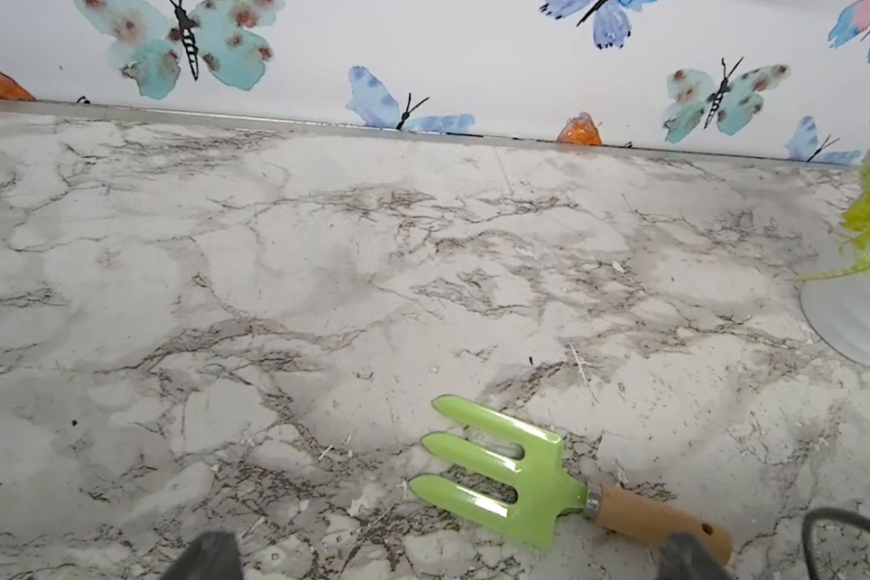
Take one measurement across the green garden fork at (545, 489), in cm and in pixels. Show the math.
Physical size ≈ 18.7 cm
Edges: (421, 443), (728, 558)
Apparent size = √((728 − 421)² + (558 − 443)²) = 328 px
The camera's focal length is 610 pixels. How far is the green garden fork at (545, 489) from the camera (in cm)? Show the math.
Distance from the camera = focal length × physical size ÷ apparent size = 610 × 18.7 ÷ 328 = 34.8 cm
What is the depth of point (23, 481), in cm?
31.0
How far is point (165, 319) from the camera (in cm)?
38.8
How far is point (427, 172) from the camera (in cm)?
54.7
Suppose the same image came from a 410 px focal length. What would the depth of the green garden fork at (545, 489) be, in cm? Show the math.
Distance from the camera = focal length × physical size ÷ apparent size = 410 × 18.7 ÷ 328 = 23.4 cm
